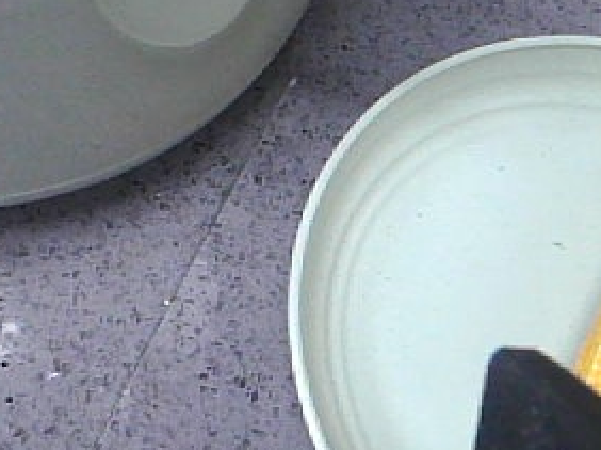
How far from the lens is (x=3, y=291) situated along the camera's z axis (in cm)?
31.4

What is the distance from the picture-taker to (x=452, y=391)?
0.321 m

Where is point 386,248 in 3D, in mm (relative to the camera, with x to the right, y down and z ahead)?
(26, 7, 332)

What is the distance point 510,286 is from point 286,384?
0.077 meters

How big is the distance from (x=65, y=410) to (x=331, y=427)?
0.077 meters

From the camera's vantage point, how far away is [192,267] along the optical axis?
1.079ft

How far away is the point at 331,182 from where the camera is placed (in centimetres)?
31.8

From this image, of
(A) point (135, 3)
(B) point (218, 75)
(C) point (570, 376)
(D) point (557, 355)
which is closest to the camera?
(C) point (570, 376)

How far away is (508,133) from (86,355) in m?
0.153

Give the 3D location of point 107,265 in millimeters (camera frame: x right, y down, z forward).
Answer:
(-59, 13, 323)

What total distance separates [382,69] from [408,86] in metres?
0.037

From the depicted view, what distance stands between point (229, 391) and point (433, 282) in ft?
0.234

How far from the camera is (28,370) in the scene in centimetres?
30.7

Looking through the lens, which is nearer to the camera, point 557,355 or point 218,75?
point 218,75

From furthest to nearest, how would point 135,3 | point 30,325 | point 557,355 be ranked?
1. point 557,355
2. point 30,325
3. point 135,3

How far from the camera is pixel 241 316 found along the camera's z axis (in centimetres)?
32.5

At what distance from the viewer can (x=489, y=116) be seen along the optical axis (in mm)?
350

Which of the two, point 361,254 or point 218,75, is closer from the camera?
point 218,75

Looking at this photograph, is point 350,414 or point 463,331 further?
point 463,331

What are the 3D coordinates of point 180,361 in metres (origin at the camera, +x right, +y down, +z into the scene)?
(-0.036, 0.041, 0.316)

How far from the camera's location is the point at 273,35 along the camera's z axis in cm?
30.6

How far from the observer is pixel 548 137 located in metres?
0.356

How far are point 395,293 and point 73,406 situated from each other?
0.102 meters
